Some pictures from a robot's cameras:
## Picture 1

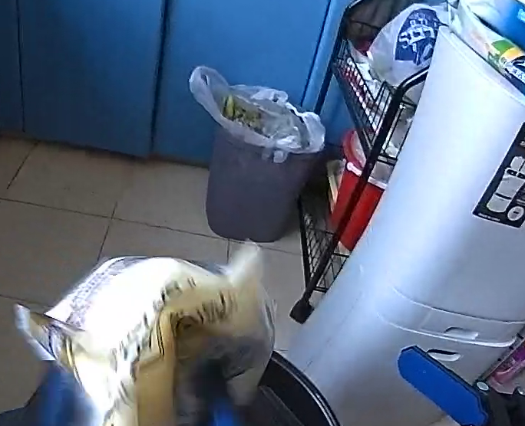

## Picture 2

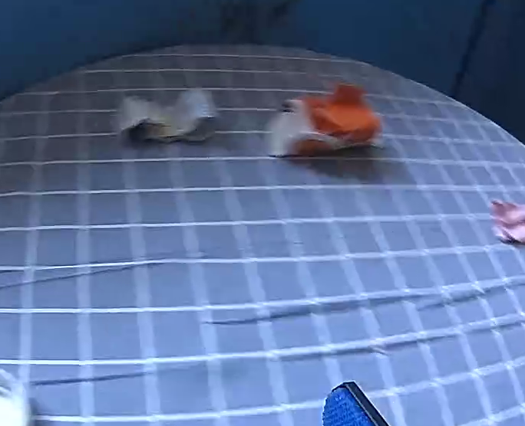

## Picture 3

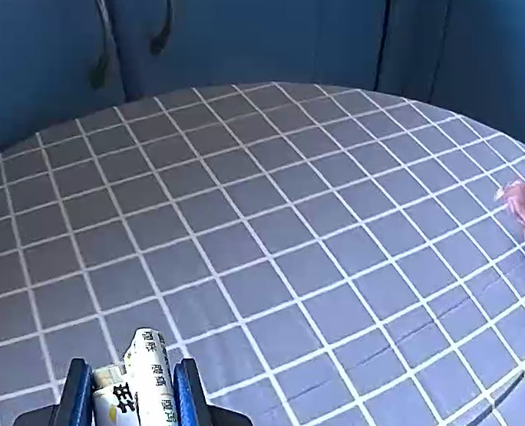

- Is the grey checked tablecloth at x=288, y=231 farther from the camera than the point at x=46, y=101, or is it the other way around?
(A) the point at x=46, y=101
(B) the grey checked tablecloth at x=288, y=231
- (A) the point at x=46, y=101
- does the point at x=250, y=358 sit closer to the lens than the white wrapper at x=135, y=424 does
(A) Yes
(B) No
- (B) No
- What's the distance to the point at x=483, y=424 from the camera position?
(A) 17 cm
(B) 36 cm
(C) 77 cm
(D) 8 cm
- (A) 17 cm
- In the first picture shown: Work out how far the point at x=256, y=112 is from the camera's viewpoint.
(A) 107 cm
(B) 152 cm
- (A) 107 cm
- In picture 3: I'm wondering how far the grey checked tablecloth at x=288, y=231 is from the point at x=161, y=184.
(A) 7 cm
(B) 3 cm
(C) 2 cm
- (A) 7 cm
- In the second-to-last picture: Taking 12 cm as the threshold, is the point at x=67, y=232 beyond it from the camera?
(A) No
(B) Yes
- (B) Yes
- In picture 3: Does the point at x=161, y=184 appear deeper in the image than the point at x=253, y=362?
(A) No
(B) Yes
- (B) Yes
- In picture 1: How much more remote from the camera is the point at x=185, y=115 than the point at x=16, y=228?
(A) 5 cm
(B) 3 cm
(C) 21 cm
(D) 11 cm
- (C) 21 cm
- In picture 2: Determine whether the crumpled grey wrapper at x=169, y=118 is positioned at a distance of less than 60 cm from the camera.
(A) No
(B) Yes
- (B) Yes
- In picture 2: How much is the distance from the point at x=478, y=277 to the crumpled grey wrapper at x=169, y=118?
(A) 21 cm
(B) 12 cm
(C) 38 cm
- (A) 21 cm
